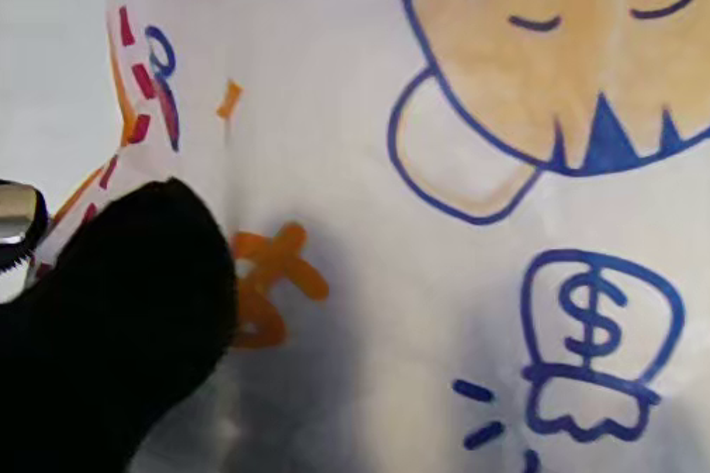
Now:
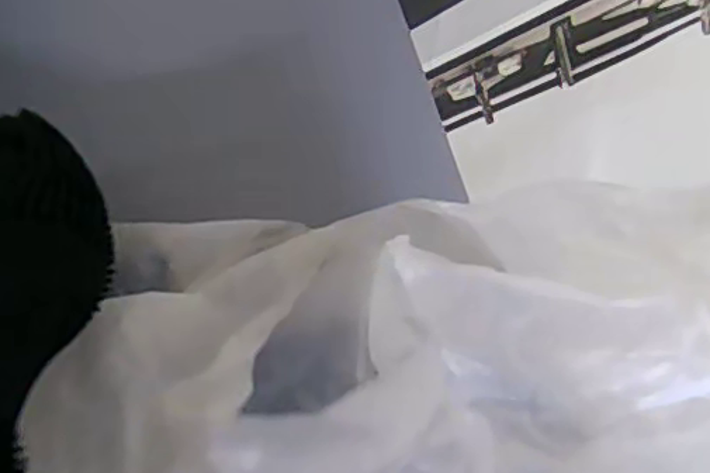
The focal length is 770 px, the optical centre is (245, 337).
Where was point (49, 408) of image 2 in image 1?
moved
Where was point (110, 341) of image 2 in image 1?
moved
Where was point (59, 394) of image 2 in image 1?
moved
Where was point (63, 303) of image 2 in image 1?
on the gripper
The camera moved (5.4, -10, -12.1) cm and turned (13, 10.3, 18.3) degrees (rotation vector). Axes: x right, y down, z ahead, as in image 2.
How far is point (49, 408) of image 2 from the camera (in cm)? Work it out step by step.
Match in image 1: it moved, so can't triangulate
Estimated depth ≈ 8.2 cm
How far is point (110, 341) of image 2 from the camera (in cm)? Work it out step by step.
Match in image 1: it moved, so can't triangulate
Estimated depth ≈ 8.3 cm
